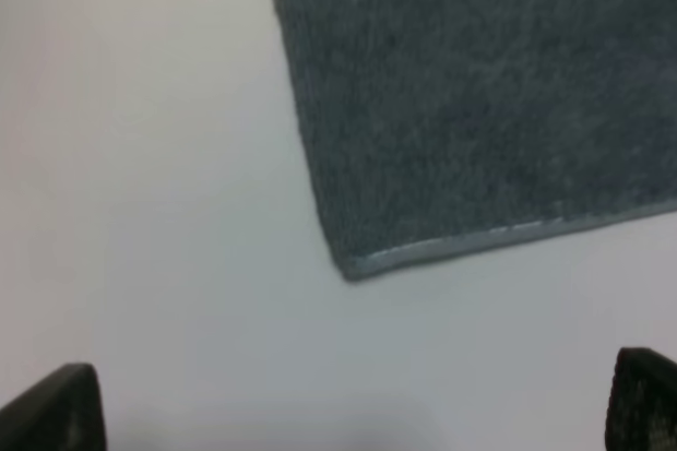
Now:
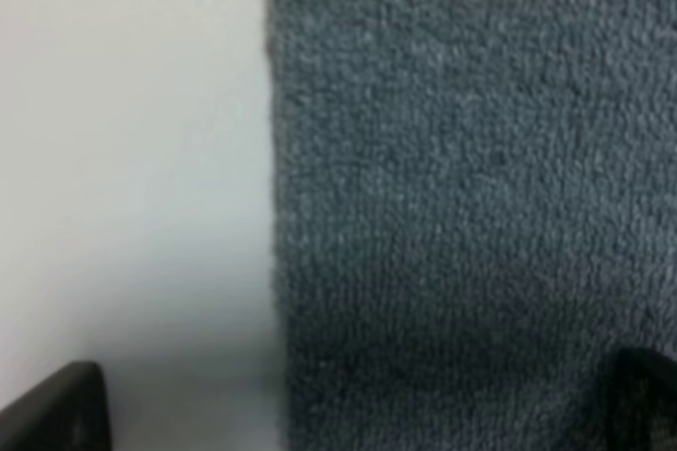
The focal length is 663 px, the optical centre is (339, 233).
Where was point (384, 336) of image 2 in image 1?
[358, 140]
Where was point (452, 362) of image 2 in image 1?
[395, 149]
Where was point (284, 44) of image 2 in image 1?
[284, 1]
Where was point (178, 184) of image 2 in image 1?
[245, 78]
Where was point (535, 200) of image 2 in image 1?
[415, 56]
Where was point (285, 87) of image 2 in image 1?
[288, 21]
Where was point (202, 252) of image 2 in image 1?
[262, 112]
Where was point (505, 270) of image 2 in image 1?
[409, 94]
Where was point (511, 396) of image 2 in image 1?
[429, 163]
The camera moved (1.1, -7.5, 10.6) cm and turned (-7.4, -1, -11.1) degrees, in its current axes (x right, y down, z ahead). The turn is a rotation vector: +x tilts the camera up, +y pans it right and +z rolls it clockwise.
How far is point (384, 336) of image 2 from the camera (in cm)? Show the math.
In image 1: (358, 140)
Lens distortion: small
With the camera's turn undone = (358, 140) rotated by (7.4, 1, 11.1) degrees = (397, 58)
Shift in y = 58 - 336 = -278 px
Pixels from centre = 58 - 233 = -175 px
Depth = (focal length × move down - pixels from centre × move ahead) / shift = (663 × (-7.5) - (-175) × 10.6) / (-278) = (-4972.5 - (-1855)) / (-278) = -3117.5 / (-278) = 11.2 cm
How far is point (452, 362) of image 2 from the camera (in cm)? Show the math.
In image 1: (395, 149)
Lens distortion: small
With the camera's turn undone = (395, 149) rotated by (7.4, 1, 11.1) degrees = (432, 74)
Shift in y = 74 - 362 = -288 px
Pixels from centre = 74 - 233 = -159 px
Depth = (focal length × move down - pixels from centre × move ahead) / shift = (663 × (-7.5) - (-159) × 10.6) / (-288) = (-4972.5 - (-1685.4)) / (-288) = -3287.1 / (-288) = 11.4 cm
